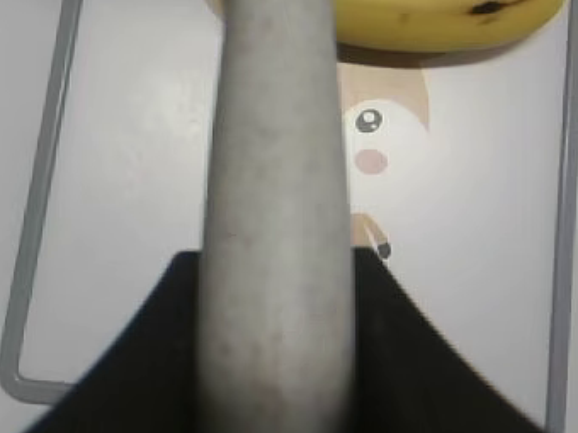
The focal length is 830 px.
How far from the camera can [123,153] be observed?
13.47 inches

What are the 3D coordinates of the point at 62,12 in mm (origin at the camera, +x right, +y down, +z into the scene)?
(-95, -86, 345)

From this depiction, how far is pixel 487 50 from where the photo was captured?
14.06 inches

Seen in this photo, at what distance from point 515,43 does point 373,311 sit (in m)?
0.285

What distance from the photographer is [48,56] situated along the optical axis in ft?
1.130

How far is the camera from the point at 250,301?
9.3 centimetres

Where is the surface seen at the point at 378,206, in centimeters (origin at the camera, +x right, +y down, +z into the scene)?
(3.7, -0.4, 34.9)

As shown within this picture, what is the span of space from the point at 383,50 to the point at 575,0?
0.293 ft

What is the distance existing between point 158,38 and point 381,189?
113mm

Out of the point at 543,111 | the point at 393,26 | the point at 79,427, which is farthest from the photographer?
the point at 543,111

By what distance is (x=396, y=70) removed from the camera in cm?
35.3

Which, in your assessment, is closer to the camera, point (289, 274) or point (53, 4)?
point (289, 274)

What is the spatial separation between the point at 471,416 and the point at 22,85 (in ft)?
0.994

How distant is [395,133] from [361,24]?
0.166 ft

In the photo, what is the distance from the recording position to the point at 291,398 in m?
0.090

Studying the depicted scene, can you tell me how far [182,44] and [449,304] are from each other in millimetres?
155

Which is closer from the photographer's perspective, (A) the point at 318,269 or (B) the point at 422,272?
(A) the point at 318,269

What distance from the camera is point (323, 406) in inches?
3.59

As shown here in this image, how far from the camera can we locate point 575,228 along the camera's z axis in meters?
0.358

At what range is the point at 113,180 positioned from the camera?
1.120ft

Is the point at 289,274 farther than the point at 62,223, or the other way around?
the point at 62,223

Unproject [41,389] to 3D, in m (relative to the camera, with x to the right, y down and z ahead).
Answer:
(-0.096, 0.067, 0.332)

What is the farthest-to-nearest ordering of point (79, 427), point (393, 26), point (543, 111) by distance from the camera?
point (543, 111) → point (393, 26) → point (79, 427)
